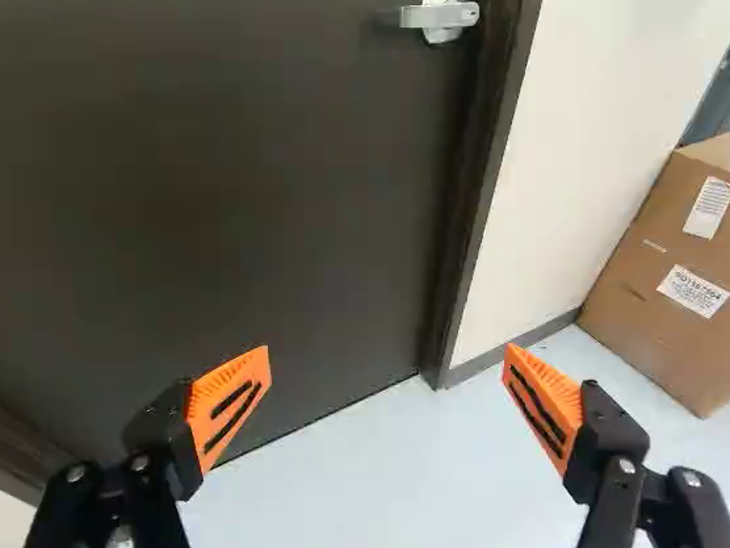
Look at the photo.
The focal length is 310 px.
Along the camera's viewing axis, the surface at column 598, row 356 is 1115 mm out.
In the depth comparison of the surface at column 103, row 313 and the surface at column 323, row 511, the closer one is the surface at column 103, row 313.
Seen from the camera, the surface at column 373, row 74 lies at a depth of 482 mm.
Looking at the surface at column 521, row 137 and the surface at column 243, row 114, the one further back is the surface at column 521, row 137.
Measured in 3D, the distance from the surface at column 103, row 313 to the surface at column 257, row 343 is 275 mm.
The distance from the camera to the surface at column 257, row 343 is 704 mm.
